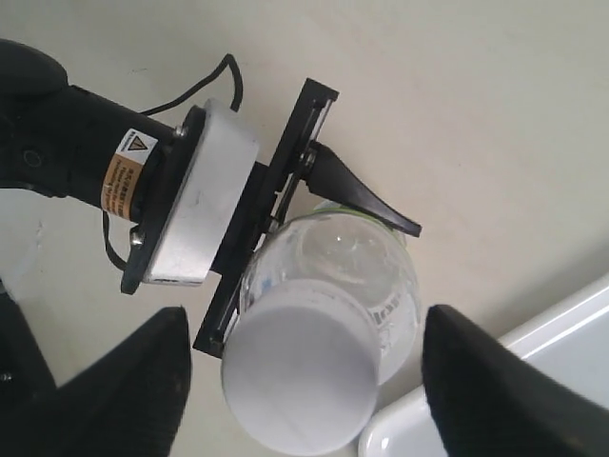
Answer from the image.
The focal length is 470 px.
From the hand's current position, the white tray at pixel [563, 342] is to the right.
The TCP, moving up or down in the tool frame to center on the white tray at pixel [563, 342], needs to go 100 mm down.
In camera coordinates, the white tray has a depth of 284 mm.
